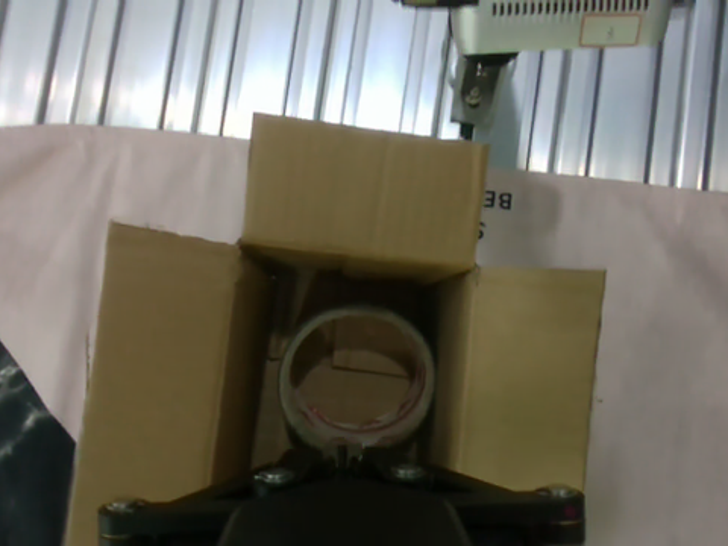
pixel 311,170 depth estimate	29.5 centimeters
distance between pixel 472,129 and pixel 455,62	4.7 centimeters
pixel 91,125 depth from viewpoint	45.4 centimeters
measured depth of pixel 56,75	45.6 centimeters
camera range to pixel 472,129	46.1 centimeters
pixel 56,75 to pixel 311,170 dist	25.9 centimeters
